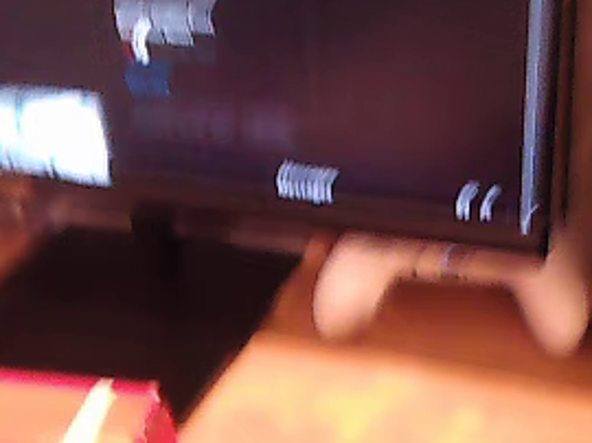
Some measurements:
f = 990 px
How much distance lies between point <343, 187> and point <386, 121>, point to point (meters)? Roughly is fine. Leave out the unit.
0.04

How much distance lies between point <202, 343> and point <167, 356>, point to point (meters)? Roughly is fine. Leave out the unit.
0.02

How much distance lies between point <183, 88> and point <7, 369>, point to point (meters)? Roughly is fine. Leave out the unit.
0.22

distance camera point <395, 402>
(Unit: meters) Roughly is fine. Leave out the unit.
0.53

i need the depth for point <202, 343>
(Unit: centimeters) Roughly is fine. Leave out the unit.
59

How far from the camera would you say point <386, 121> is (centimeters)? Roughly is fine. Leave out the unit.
43

